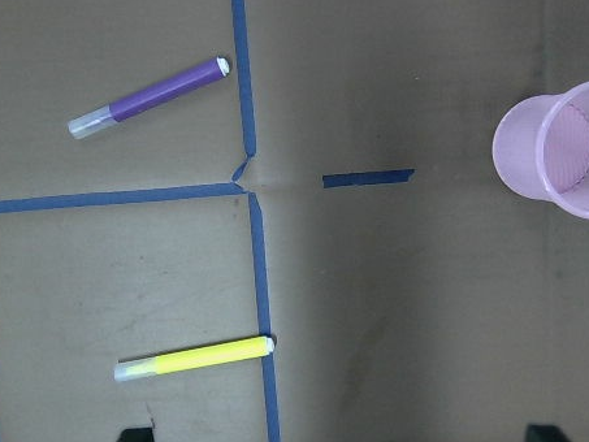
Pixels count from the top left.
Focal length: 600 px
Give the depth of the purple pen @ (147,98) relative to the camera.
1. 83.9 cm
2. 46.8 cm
2. 46.8 cm
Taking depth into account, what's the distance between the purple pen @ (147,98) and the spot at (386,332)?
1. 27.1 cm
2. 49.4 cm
1. 27.1 cm
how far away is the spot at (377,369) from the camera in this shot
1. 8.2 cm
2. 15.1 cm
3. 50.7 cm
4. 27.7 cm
3. 50.7 cm
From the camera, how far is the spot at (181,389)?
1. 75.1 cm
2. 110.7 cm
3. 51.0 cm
3. 51.0 cm
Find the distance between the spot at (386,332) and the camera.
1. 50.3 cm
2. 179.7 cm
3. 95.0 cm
1. 50.3 cm
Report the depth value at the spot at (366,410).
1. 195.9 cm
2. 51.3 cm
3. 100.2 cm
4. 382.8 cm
2. 51.3 cm
